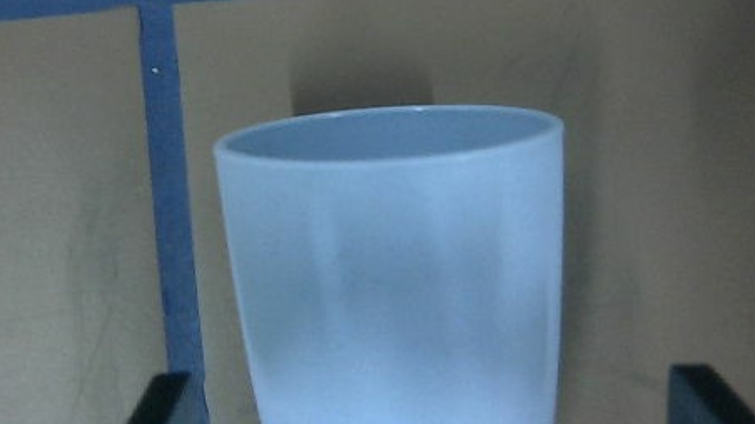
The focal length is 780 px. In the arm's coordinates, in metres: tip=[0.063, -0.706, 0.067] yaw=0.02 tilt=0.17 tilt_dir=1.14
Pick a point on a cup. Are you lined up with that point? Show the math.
Cup: pixel (393, 231)
Spot straight below the gripper: (426, 386)
Gap right in the image ≈ -0.008 m
Gap up in the image ≈ 0.034 m
Image right, in the arm's axes = (cos(yaw), sin(yaw)) = (cos(0.02), sin(0.02)) = (1.000, 0.020)
Image up, in the arm's axes = (-sin(yaw), cos(yaw)) = (-0.020, 1.000)
Move = gap right × image right + gap up × image up = -0.008 × (1.000, 0.020) + 0.034 × (-0.020, 1.000) = (-0.009, 0.034) m
Goal = tip + move = (0.063, -0.706) + (-0.009, 0.034) = (0.054, -0.672) m
Distance to move = √((-0.009)² + 0.034²) = 0.035 m
Lined up (within 0.02 m)? 0.035 ≥ 0.02, so no
